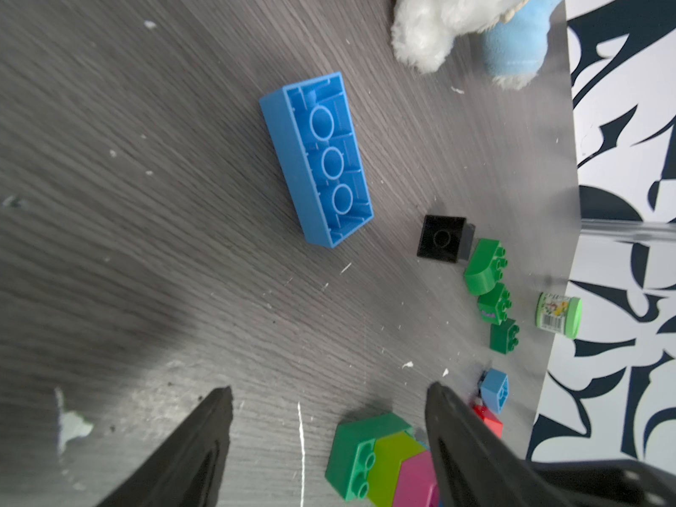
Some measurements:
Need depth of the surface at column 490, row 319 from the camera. 12.9 inches
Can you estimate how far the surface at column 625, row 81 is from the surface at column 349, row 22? 24.7 inches
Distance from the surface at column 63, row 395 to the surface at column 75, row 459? 0.9 inches
